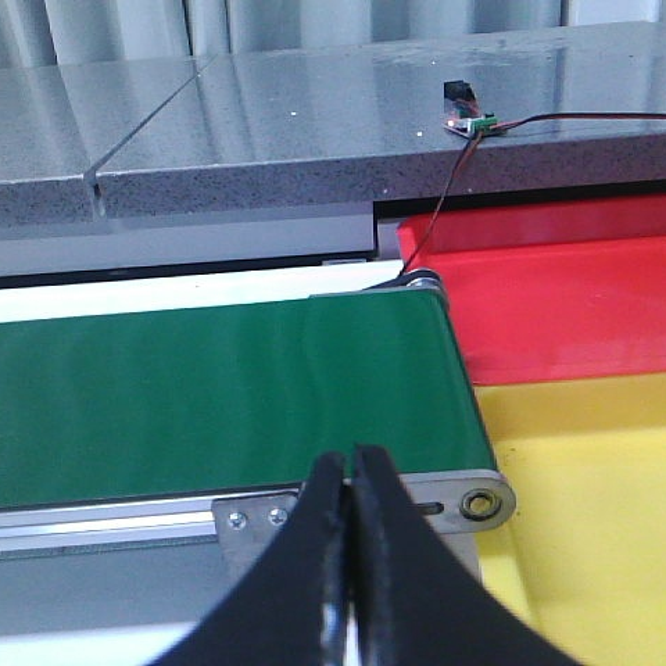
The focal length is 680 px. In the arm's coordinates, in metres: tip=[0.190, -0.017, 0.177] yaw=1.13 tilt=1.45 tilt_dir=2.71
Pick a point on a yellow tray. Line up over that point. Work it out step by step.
Yellow tray: at (645, 551)
Where the gripper would land: below the image
Error right in the image ≈ 0.115 m
Error up in the image ≈ 0.133 m
Image right, in the arm's axes = (cos(yaw), sin(yaw)) = (cos(1.13), sin(1.13)) = (0.427, 0.904)
Image up, in the arm's axes = (-sin(yaw), cos(yaw)) = (-0.904, 0.427)
Move = error right · image right + error up · image up = 0.115 · (0.427, 0.904) + 0.133 · (-0.904, 0.427) = (-0.071, 0.161) m
New position = tip + move = (0.190, -0.017) + (-0.071, 0.161) = (0.119, 0.144) m
Distance to move = √((-0.071)² + 0.161²) = 0.176 m
Lined up before moving (within 0.02 m)? 0.176 ≥ 0.02, so no
